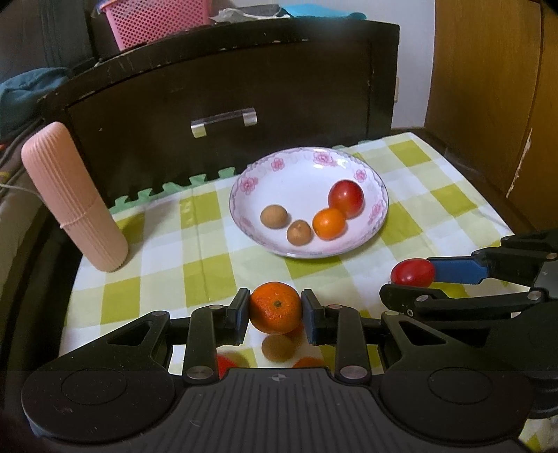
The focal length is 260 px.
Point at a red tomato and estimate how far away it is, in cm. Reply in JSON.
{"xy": [345, 197], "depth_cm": 27.2}
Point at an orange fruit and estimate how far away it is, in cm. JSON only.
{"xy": [276, 305], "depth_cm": 13.9}
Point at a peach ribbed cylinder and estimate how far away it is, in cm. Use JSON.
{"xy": [78, 194], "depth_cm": 20.2}
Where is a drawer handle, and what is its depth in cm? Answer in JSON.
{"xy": [248, 115], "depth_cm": 32.3}
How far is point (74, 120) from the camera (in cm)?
26.2
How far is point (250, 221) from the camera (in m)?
0.292
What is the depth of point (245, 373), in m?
0.059
